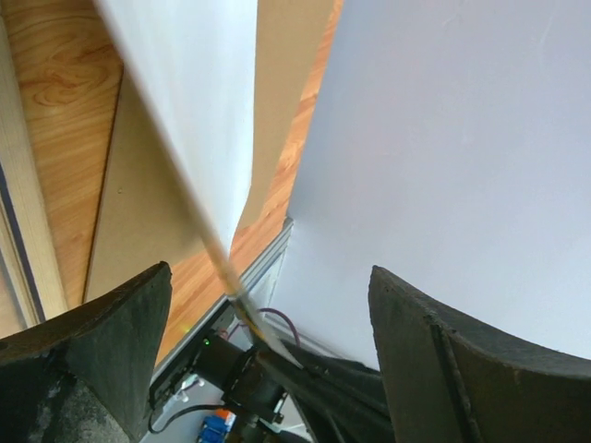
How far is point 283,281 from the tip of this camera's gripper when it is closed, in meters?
0.729

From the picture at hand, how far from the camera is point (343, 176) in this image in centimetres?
68.3

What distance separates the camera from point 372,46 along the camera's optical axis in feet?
1.836

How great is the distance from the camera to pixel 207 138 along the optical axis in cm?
33.2

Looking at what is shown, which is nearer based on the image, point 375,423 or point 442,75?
point 375,423

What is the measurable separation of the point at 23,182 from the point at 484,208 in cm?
59.5

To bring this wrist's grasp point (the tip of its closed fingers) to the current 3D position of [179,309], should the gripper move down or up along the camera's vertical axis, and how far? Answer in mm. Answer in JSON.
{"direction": "down", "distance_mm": 84}

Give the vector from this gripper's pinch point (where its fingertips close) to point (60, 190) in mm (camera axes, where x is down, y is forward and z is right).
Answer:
(-36, 69, -123)

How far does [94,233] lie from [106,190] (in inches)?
1.32

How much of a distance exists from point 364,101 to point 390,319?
52.9 cm

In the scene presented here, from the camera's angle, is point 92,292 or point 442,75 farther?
point 442,75

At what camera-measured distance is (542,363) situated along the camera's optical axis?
6.6cm

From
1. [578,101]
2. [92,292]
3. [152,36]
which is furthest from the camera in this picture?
[578,101]

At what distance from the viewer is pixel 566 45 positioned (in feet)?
1.565

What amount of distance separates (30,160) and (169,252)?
0.202 meters

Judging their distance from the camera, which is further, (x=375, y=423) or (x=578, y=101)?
(x=578, y=101)

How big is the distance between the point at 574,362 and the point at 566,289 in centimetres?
65.9

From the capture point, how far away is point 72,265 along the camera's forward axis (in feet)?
0.833

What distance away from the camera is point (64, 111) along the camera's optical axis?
198 mm

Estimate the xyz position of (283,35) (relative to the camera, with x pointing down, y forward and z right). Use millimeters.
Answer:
(-179, 383, -12)

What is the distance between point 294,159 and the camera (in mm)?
601

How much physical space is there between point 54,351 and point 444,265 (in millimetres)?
684

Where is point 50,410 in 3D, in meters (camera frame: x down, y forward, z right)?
(0.032, 0.064, -0.041)

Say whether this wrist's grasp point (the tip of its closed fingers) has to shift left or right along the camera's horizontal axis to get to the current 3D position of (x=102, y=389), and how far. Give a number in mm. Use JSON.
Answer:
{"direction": "left", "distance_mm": 32}

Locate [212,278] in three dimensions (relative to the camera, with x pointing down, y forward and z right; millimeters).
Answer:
(73, 508, -107)

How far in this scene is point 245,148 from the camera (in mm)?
415

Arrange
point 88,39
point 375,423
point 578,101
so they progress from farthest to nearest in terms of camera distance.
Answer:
point 578,101 > point 88,39 > point 375,423
